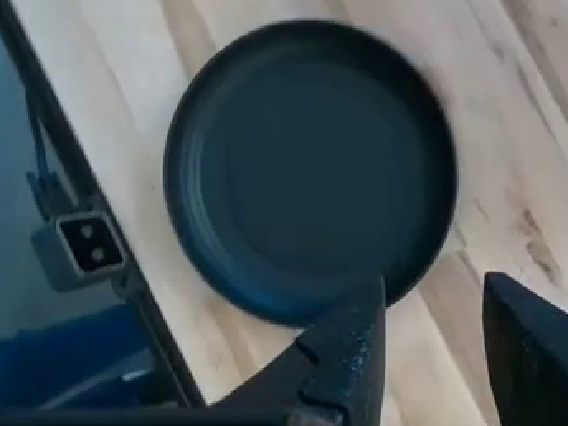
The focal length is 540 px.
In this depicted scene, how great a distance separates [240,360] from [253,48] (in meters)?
0.22

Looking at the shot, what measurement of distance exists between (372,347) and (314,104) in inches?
11.81

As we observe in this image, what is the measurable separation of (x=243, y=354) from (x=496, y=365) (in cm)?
32.7

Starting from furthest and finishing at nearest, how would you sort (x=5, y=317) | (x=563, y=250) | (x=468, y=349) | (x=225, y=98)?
(x=5, y=317) > (x=225, y=98) > (x=468, y=349) > (x=563, y=250)

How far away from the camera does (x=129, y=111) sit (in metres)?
0.42

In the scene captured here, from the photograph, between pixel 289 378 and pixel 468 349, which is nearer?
pixel 289 378

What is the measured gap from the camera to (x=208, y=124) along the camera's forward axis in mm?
380

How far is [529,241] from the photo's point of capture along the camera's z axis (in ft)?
1.05

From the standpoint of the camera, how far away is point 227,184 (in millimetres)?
387

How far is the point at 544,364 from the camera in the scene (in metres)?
0.07

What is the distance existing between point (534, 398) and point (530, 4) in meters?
0.31

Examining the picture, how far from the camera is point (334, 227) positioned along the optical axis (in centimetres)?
36.2

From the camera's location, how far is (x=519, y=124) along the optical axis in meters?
0.32

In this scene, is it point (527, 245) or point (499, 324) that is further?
point (527, 245)

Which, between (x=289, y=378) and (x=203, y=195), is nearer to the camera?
(x=289, y=378)

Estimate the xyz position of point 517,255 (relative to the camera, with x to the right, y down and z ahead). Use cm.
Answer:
(14.8, 2.7, 32.3)

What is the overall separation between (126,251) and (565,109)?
325mm

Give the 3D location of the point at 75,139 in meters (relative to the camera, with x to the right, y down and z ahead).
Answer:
(-0.156, -0.056, 0.443)

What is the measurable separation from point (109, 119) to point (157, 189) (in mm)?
65

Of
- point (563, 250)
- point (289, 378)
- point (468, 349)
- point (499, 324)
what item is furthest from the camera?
point (468, 349)

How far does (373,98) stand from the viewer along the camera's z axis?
344 millimetres

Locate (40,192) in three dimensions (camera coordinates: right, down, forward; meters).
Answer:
(-0.167, -0.015, 0.411)

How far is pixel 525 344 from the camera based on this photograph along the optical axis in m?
0.07
